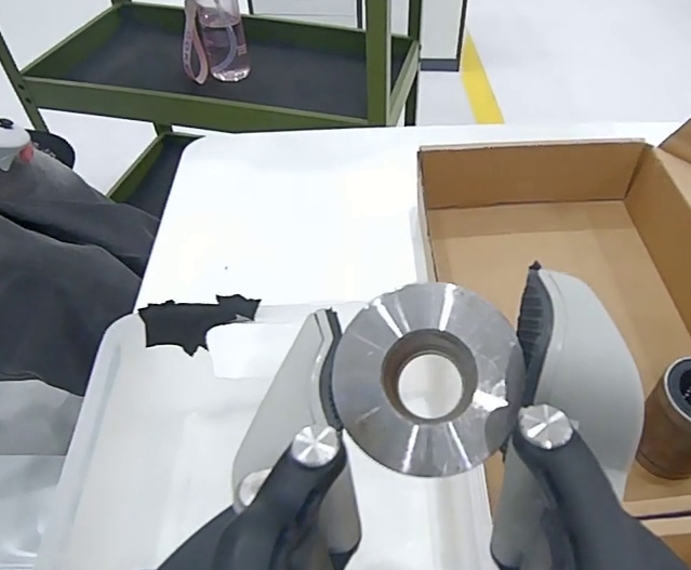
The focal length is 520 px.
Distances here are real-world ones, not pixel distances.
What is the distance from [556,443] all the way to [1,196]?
2.257 feet

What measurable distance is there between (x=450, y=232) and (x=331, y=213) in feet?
0.382

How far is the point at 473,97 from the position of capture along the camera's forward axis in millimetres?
1745

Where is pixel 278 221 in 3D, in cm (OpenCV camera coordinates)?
(-6.4, -6.0, 50.9)

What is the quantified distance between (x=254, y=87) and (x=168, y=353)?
0.813 m

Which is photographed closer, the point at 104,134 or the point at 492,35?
the point at 104,134

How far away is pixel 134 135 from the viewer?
1713mm

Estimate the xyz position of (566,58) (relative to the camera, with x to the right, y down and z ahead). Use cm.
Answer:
(83.5, -88.7, 190.9)

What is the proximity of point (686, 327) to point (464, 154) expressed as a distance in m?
0.239

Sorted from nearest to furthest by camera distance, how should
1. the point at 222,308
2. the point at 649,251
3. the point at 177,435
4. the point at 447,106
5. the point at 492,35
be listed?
the point at 222,308
the point at 177,435
the point at 649,251
the point at 447,106
the point at 492,35

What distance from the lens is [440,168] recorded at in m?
0.462

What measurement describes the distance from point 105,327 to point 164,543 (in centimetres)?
32.0

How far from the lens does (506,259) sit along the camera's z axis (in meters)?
0.441

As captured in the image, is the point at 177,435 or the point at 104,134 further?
the point at 104,134

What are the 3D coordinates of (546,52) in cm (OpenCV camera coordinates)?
(77.0, -92.3, 195.0)

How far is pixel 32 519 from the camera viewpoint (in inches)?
22.75

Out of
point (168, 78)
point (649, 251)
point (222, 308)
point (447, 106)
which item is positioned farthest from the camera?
point (447, 106)

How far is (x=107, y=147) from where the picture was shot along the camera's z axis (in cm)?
168.4

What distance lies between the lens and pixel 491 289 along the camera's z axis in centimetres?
42.1

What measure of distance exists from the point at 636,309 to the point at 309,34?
0.954 meters

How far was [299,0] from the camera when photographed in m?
1.833

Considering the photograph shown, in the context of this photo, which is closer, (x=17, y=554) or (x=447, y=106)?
(x=17, y=554)

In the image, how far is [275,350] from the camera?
333 millimetres
